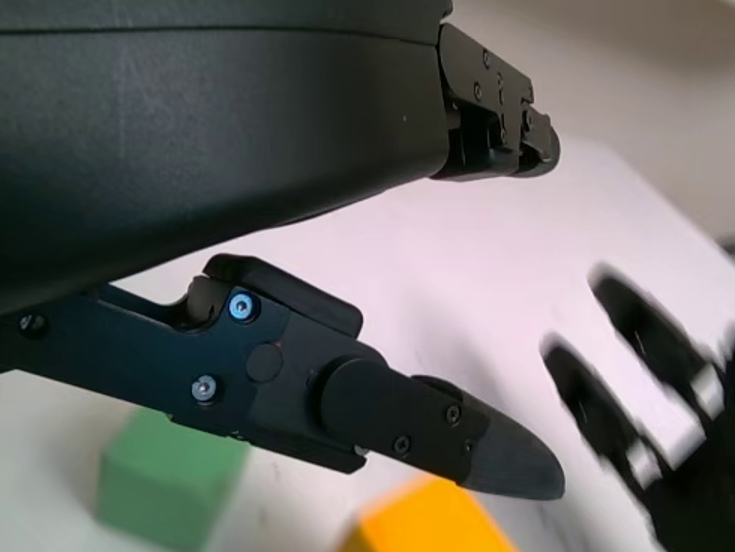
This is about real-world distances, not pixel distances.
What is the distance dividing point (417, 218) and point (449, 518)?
35.1 cm

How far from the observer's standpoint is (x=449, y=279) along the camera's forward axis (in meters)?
0.456

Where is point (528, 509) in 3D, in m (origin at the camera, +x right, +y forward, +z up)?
(0.088, 0.313, -0.128)

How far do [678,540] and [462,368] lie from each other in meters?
0.183

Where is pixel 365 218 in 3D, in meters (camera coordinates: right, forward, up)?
(-0.001, 0.485, 0.047)

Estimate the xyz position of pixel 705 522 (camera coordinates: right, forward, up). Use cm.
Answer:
(12.4, 20.5, -9.1)

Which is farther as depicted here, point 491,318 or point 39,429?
point 491,318

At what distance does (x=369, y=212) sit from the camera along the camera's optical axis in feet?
1.618

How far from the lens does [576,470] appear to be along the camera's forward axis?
345mm

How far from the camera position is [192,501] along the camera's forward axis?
0.218m

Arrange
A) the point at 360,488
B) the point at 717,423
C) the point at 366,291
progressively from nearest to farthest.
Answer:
the point at 717,423
the point at 360,488
the point at 366,291

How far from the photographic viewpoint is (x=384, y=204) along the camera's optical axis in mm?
508

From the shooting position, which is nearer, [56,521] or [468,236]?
[56,521]

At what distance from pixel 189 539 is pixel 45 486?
6.6 centimetres

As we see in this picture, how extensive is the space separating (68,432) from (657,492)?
10.05 inches

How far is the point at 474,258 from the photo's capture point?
490 mm

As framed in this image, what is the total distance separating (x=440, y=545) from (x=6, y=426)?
0.200 m

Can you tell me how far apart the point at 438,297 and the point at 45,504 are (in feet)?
0.909

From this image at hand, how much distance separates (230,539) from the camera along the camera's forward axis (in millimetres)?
256

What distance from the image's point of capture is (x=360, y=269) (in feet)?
1.414

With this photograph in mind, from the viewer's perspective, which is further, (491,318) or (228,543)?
(491,318)

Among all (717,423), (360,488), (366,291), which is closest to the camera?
(717,423)

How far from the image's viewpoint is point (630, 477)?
25.0cm
